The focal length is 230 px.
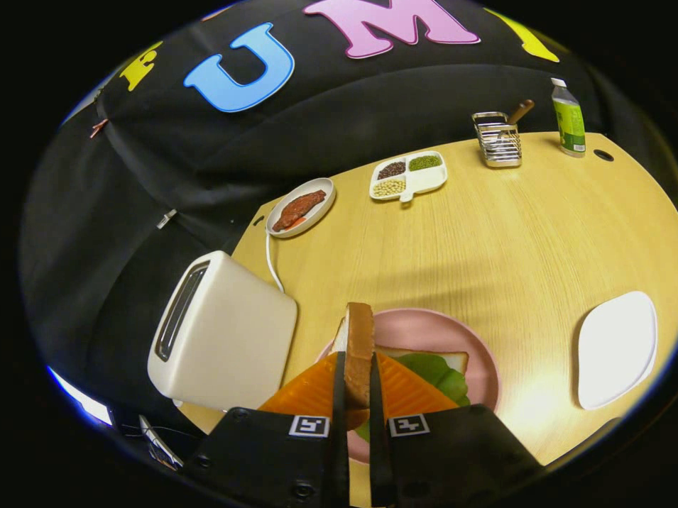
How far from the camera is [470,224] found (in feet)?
0.952

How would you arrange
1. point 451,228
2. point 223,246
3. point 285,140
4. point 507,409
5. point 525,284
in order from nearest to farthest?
point 507,409 < point 525,284 < point 451,228 < point 285,140 < point 223,246

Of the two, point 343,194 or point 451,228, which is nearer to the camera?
point 451,228

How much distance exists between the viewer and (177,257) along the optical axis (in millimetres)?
751

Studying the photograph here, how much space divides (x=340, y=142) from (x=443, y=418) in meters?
0.665

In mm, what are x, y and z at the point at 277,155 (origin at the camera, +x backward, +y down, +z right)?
(-635, -342, -193)

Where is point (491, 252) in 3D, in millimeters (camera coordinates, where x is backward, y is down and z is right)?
(-246, -5, 189)

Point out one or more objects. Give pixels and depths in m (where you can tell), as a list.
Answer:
- wooden table (502, 240): 0.246 m
- white toaster (222, 332): 0.213 m
- green bottle (568, 118)
- pink plate (424, 330): 0.215 m
- white tray (616, 350)
- wire rack (500, 140)

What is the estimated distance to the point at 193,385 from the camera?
0.161m

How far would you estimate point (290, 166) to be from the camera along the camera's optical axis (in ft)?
2.171

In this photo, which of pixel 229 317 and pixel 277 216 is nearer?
pixel 229 317

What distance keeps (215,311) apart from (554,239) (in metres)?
0.411

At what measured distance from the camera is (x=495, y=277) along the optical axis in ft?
0.733

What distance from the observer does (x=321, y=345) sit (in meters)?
0.290

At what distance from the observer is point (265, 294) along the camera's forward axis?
0.278m

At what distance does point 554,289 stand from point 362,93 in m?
0.597

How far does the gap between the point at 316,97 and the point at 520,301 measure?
0.641 meters

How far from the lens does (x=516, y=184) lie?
0.285 metres
